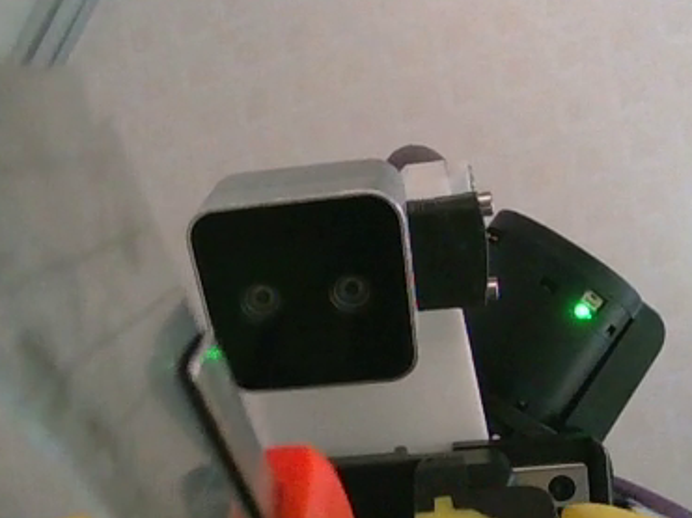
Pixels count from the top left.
1. How far does the camera sit from the point at (428,43)?
About 702 mm.
2. Could you estimate how far the bare metal blade seen at (51,297) is from the camera?
About 50 mm.
3. Please determine how far apart the bare metal blade seen at (51,297) and the point at (428,43) are.
About 690 mm.
4. What's nearer the camera in this picture, the point at (129,15) or the point at (599,403)?
The point at (599,403).
5. Give the depth of the point at (21,45) relative to the camera.
About 734 mm.
6. Between the point at (297,338) and the point at (517,315), what's closest to the camera?
The point at (297,338).
7. Estimate the distance from the camera to the point at (254,69).
About 729 mm.
